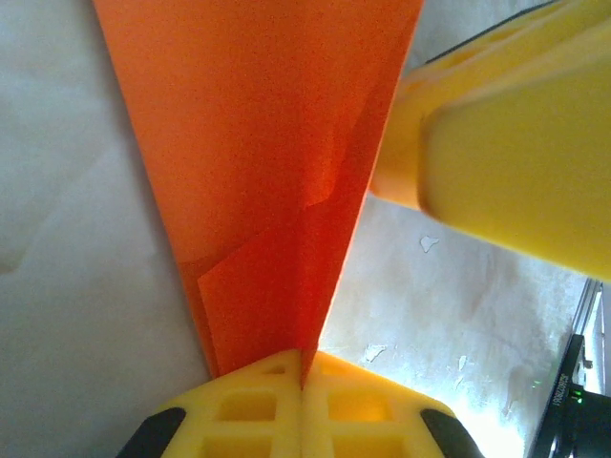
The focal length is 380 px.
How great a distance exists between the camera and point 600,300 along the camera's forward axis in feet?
1.804

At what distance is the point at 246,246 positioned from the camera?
83 millimetres

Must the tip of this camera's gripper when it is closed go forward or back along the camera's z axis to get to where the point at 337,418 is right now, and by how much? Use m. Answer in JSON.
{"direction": "back", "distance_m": 0.022}

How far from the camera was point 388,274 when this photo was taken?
0.133m

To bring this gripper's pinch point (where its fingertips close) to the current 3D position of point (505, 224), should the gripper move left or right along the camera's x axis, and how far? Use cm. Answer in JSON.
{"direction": "right", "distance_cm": 2.6}

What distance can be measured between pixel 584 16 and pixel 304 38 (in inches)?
2.15

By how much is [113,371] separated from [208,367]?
0.020m

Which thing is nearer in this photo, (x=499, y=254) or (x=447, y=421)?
(x=447, y=421)

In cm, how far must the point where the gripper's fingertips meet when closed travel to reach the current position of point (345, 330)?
2.6

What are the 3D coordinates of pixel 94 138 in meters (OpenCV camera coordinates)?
(-0.035, -0.016, 0.064)

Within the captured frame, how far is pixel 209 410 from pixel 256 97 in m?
0.062

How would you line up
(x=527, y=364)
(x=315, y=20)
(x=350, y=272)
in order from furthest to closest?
1. (x=527, y=364)
2. (x=350, y=272)
3. (x=315, y=20)

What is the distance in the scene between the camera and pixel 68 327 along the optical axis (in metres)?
0.062

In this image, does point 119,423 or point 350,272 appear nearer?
point 119,423

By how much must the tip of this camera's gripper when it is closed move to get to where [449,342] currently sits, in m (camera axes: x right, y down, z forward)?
(0.068, 0.016, 0.078)

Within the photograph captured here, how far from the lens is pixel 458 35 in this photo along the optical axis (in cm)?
17.2

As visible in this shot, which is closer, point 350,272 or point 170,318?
point 170,318

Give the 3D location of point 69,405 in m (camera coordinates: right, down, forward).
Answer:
(-0.039, 0.029, 0.063)

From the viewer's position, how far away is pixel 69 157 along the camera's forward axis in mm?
62

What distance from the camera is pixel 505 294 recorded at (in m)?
0.230

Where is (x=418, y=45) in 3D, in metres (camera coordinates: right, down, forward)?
(0.046, -0.072, 0.144)

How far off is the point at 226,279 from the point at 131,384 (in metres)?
0.027

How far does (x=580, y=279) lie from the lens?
43.4 centimetres

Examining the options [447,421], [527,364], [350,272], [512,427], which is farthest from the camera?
[527,364]

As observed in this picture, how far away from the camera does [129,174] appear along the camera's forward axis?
69 millimetres

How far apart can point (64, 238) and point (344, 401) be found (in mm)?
58

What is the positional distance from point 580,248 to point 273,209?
2.28 inches
